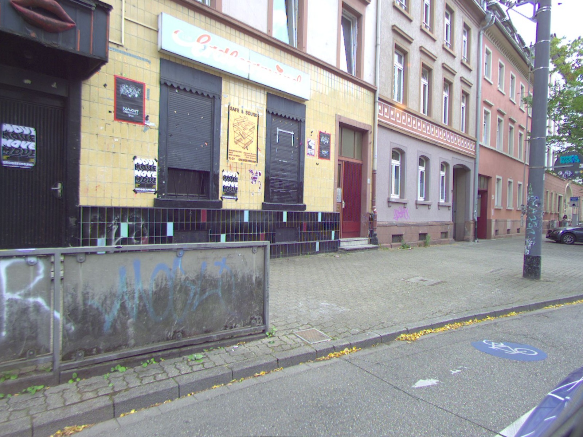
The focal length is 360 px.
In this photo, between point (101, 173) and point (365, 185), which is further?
point (365, 185)

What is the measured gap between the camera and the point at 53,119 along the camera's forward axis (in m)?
5.49

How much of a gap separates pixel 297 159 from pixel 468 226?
1339 cm

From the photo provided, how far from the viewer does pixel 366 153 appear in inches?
469

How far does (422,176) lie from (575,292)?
8.40m

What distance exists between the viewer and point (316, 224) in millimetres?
9884

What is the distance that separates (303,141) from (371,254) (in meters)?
3.68

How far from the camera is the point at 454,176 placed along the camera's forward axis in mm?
17182

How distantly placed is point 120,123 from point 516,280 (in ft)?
27.9

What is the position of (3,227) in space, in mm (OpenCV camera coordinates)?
(-4254, 135, 5096)

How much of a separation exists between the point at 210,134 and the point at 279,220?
104 inches

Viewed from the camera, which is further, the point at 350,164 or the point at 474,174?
the point at 474,174

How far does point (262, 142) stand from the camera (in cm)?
849

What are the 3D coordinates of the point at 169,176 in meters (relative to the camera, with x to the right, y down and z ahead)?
(-2.41, -0.80, 7.03)

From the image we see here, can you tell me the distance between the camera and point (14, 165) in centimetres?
516

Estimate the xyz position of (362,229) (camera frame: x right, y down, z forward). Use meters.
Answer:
(2.32, 0.34, 12.05)

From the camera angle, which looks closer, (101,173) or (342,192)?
(101,173)

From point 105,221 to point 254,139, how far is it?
3801 millimetres

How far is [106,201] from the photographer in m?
5.99

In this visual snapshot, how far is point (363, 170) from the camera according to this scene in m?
11.9

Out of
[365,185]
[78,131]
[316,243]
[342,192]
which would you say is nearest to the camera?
[78,131]

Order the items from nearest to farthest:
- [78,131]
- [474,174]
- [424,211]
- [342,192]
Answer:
[78,131] → [342,192] → [424,211] → [474,174]

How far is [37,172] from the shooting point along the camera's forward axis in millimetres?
5351
